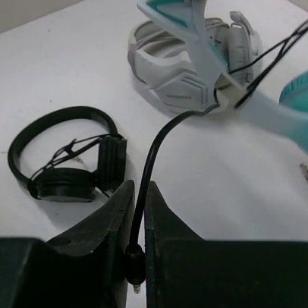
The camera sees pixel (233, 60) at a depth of 399mm.
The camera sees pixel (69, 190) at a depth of 334mm.
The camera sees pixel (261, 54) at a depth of 402mm.
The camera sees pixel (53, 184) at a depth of 330mm.
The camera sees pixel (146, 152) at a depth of 423mm.
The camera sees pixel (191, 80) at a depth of 395mm.
